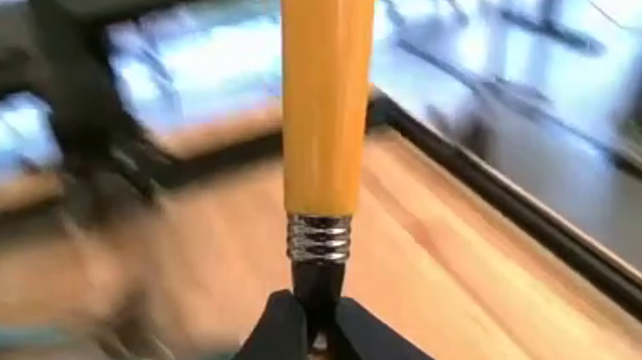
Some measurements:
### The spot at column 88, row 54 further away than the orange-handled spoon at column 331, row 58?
Yes

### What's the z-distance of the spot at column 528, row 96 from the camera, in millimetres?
2626

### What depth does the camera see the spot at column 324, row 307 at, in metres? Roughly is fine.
0.10

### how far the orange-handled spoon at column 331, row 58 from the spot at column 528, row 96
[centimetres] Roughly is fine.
272

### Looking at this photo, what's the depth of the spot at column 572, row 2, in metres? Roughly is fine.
3.54

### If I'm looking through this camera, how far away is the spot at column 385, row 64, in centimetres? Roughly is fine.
306

